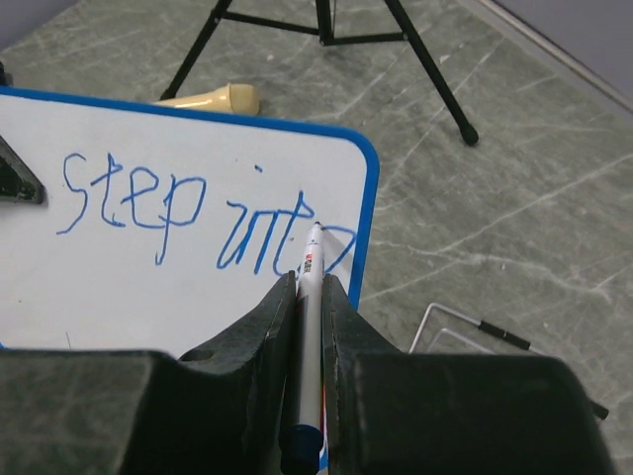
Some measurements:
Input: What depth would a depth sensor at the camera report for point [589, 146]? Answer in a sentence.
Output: Its depth is about 19.4in.
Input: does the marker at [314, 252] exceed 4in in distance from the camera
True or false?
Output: True
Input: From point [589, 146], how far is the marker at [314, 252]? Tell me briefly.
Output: Best guess: 19.2in.
